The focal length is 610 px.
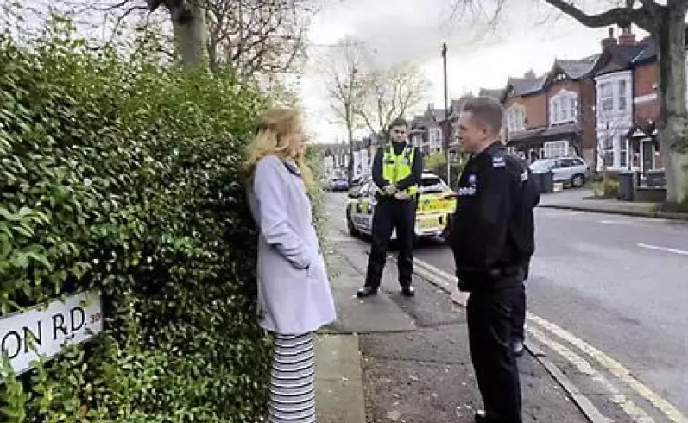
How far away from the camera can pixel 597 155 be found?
42.6 metres

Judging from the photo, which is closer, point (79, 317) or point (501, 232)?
point (79, 317)

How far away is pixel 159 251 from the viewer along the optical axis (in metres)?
2.59

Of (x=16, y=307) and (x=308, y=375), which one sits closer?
(x=16, y=307)

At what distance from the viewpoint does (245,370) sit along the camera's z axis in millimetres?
3411

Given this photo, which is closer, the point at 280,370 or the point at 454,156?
the point at 280,370

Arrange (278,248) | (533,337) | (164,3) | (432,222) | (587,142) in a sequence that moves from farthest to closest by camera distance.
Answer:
1. (587,142)
2. (432,222)
3. (164,3)
4. (533,337)
5. (278,248)

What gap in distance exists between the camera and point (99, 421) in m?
2.21

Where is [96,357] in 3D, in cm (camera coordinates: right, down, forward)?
(-97, 58, 237)

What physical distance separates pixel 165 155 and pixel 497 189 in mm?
1744

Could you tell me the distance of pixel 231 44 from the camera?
2032cm

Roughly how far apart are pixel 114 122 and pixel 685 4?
20.5 meters

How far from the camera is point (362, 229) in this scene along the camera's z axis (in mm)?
15008

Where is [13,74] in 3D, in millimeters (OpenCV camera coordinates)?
(-1119, -463, 2030)

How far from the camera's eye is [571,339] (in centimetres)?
596

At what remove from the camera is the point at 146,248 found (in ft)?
8.32

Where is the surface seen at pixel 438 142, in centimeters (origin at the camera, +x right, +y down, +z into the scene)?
(1194, -874, 7905)

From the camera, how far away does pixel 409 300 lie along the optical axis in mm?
7417

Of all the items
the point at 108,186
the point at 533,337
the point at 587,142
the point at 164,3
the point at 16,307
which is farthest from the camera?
the point at 587,142

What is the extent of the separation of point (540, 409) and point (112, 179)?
3247 mm

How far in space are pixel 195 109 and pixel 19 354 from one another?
5.28 feet

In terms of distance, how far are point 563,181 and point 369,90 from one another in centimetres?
3178

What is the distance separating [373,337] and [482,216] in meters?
2.74
